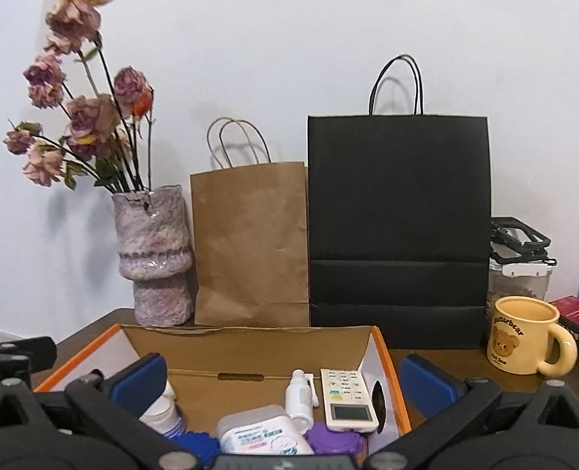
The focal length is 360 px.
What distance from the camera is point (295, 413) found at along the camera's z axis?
0.30m

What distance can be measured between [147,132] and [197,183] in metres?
0.17

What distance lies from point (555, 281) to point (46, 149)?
92.0 centimetres

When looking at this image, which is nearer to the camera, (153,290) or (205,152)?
(153,290)

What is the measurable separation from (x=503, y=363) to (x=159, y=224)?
552 mm

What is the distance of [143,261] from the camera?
0.56 m

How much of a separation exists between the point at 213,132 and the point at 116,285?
0.40m

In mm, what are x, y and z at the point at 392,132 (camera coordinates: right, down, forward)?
(139, -141, 459)

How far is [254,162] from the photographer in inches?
24.33

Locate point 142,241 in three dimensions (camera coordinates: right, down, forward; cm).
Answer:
(-23.8, 0.7, 55.0)

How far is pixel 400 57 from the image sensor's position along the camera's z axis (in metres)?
0.50

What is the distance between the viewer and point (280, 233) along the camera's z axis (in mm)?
555

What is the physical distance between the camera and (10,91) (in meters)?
0.73

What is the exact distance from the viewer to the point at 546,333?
0.35 meters

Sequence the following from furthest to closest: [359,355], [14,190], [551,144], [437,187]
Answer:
[14,190]
[551,144]
[437,187]
[359,355]

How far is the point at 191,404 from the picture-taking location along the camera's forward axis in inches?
14.53

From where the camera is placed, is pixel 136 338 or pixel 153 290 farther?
pixel 153 290
